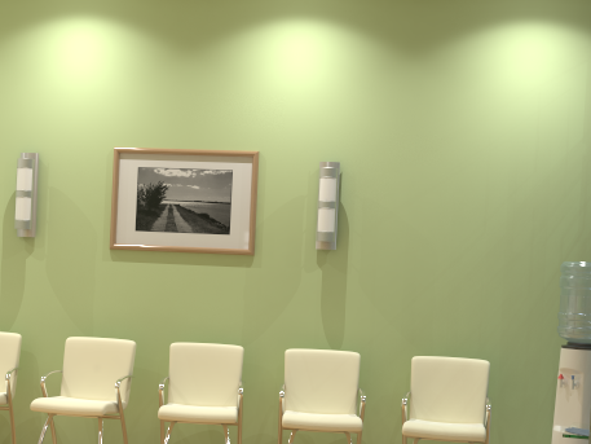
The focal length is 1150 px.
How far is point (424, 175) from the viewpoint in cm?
765

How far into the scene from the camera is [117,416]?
23.9 feet

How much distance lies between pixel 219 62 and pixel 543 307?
268 centimetres

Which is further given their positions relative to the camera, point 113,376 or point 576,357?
point 113,376

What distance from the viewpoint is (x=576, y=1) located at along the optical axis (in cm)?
763

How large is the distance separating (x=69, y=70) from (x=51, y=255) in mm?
1280

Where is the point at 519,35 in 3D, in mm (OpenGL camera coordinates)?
(1439, 1198, -7645)

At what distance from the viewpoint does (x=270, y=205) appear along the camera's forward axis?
7720mm

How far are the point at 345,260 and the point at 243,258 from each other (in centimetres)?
68

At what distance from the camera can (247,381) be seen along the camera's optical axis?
767 cm

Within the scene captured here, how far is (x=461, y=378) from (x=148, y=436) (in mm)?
2139

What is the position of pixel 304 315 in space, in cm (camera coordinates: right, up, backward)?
(6, -62, -766)

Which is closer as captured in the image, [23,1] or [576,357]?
[576,357]

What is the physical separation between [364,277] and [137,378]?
1.68 m

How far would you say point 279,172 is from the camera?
7.73m

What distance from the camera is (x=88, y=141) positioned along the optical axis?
7849 mm

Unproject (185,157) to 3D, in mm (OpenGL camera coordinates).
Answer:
(-747, 437, -7784)

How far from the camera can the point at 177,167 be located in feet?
25.5

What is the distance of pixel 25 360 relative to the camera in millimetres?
7807

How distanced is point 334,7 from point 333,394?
2558mm

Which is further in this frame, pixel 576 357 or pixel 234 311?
pixel 234 311
